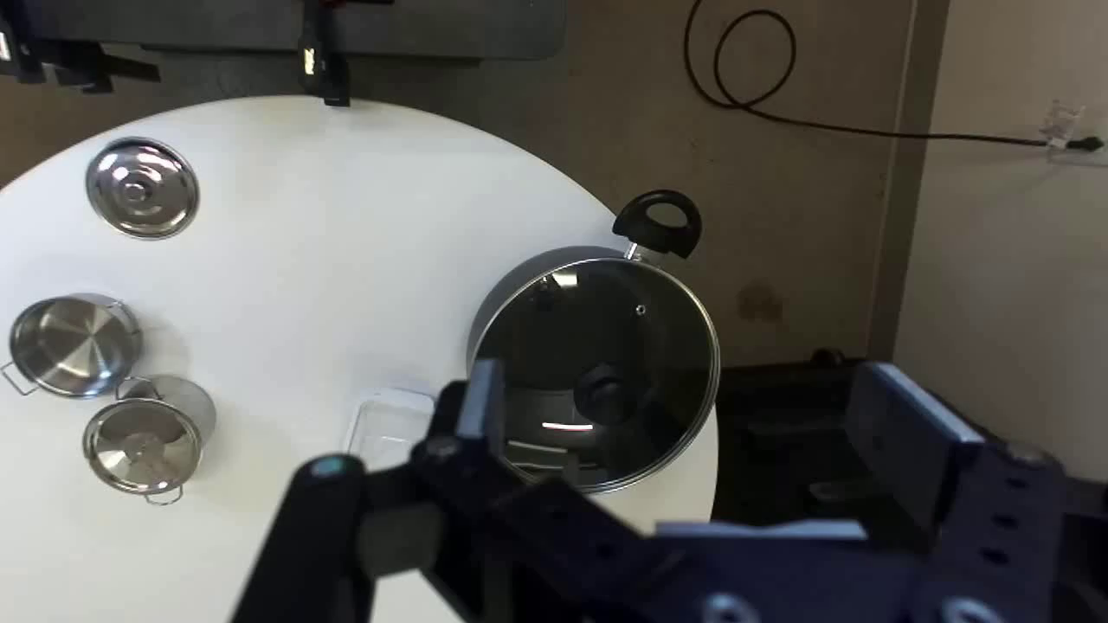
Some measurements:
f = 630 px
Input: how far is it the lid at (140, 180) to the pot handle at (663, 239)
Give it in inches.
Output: About 19.1 in, straight-line.
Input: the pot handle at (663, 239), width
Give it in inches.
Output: I'd put it at 2.9 in.
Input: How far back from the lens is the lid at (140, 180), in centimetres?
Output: About 58.6 cm.
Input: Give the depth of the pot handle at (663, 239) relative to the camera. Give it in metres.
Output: It's roughly 0.581 m from the lens.
